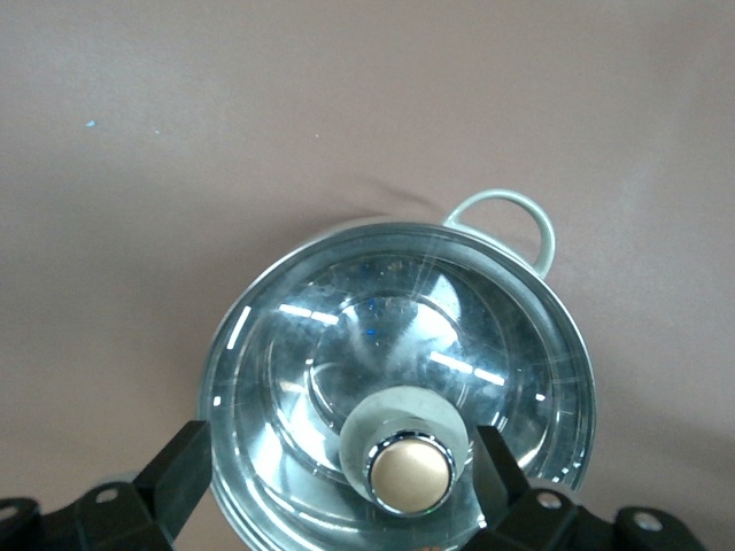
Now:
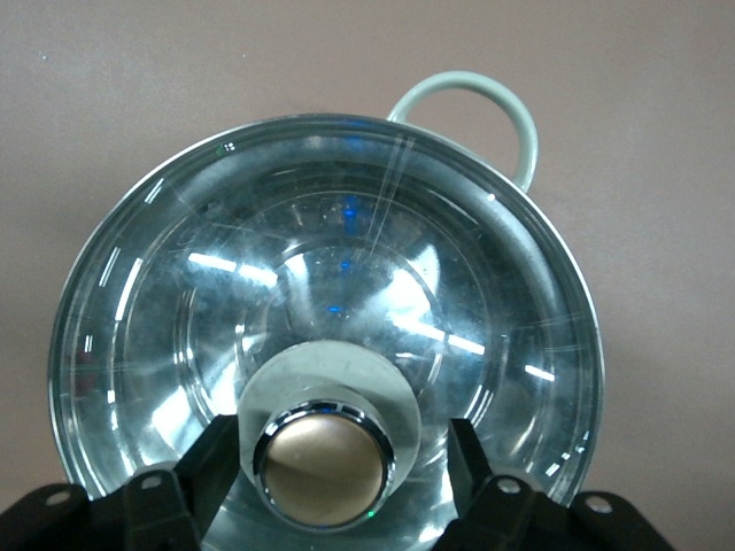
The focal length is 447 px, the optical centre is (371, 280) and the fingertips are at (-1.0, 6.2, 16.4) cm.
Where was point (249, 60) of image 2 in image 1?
[321, 139]
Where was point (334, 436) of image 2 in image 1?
[416, 453]
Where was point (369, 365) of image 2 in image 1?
[435, 403]
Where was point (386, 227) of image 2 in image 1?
[427, 283]
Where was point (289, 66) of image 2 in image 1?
[354, 144]
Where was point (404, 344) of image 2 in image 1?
[440, 378]
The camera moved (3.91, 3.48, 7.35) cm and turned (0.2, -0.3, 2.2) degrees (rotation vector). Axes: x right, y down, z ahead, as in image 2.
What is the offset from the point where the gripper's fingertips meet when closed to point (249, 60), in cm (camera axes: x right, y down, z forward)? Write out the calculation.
In image 1: (321, 139)
Lens distortion: small
With the camera's turn undone = (321, 139) rotated by (-0.2, 0.3, -2.2) degrees = (318, 143)
Disparity in y = 143 − 60 = 83 px
Pixels from centre = 143 − 280 = -137 px
Depth = (focal length × move down − pixels from centre × move ahead) / disparity = (447 × 3.48 − (-137) × 7.35) / 83 = (1555.56 − (-1006.95)) / 83 = 2562.51 / 83 = 30.9 cm
Right of the camera = (x − centre x) × depth / focal length = (249 − 371) × 30.9 / 447 = -8.4 cm
Down from the camera = (y − centre y) × depth / focal length = (60 − 280) × 30.9 / 447 = -15.2 cm
Offset = (right, down, depth) − fingertips = (-8.4, -15.2, 30.9) − (-1.0, 6.2, 16.4) = (-7.4, -21.4, 14.5) cm
Between the fingers? no
